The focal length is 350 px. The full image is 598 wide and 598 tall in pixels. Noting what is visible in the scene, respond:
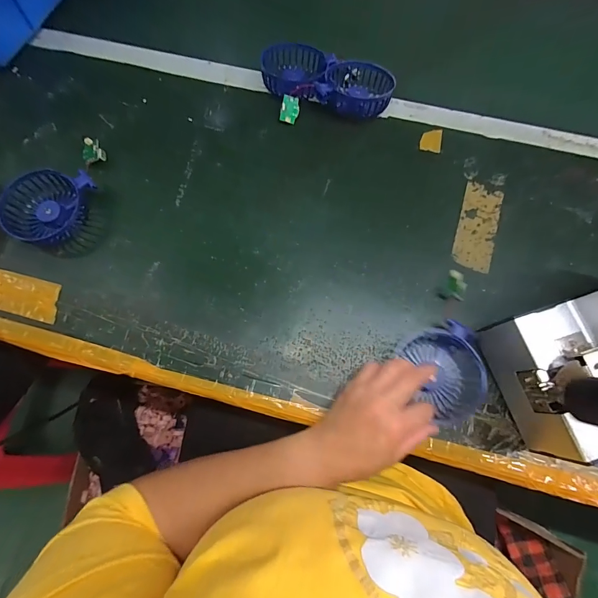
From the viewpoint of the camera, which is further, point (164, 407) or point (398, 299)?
point (164, 407)

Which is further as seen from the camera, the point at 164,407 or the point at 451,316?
the point at 164,407

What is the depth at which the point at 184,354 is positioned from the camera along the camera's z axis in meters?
0.377

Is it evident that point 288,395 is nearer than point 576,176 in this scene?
Yes

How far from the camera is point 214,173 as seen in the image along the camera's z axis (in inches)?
17.24

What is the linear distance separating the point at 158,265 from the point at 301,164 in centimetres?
21.7

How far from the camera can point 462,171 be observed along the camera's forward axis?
43.0 cm

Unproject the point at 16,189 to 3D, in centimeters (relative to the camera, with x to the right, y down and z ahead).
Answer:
(-32.6, -12.6, 39.9)

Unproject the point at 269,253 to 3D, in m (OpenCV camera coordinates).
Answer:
(-0.035, -0.053, 0.409)

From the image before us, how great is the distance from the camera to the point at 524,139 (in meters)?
0.441

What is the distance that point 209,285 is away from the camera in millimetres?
397

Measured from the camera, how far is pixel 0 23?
1.418 feet

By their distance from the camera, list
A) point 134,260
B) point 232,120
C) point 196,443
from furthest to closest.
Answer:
point 196,443 → point 232,120 → point 134,260

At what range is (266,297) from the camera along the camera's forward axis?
39.6 cm

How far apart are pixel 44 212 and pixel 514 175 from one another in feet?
1.852

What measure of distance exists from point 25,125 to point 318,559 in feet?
1.930

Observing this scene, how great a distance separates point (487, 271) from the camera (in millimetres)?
398

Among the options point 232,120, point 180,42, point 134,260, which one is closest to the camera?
point 134,260

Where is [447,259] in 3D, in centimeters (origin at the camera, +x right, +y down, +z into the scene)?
(17.3, -4.6, 40.3)

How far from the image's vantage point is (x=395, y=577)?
0.744 feet

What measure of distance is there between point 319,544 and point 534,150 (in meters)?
0.491

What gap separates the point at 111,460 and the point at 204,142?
71.2cm

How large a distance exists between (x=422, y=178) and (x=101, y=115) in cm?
41.8
